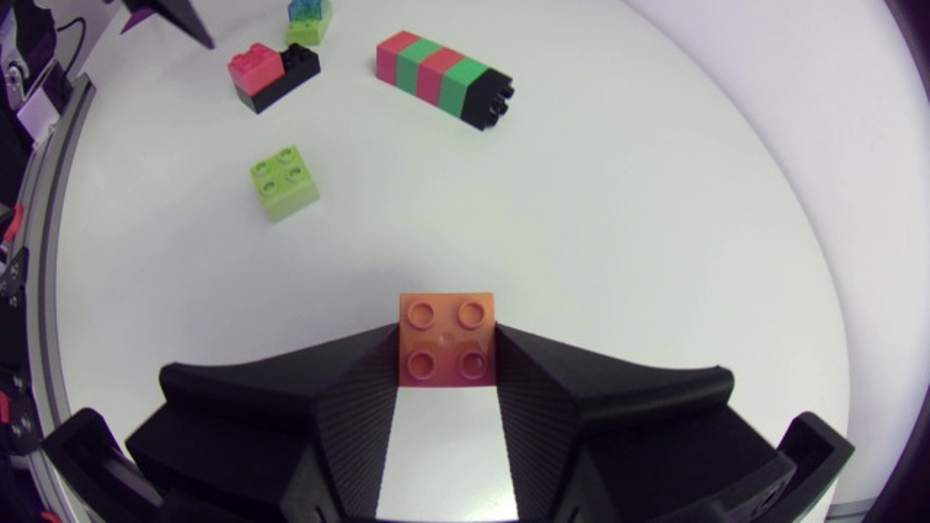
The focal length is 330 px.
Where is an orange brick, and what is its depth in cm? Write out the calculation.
Pixel: (446, 356)
Edge pixels: (446, 294), (446, 387)
Size in pixels = 387 − 294 = 93 px
Real size ≈ 3.2 cm
Depth = focal length × real size ÷ size in pixels = 330 × 3.2 ÷ 93 = 11.4 cm
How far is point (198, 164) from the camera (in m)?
0.177
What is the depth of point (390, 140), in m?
0.205
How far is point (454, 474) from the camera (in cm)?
13.2
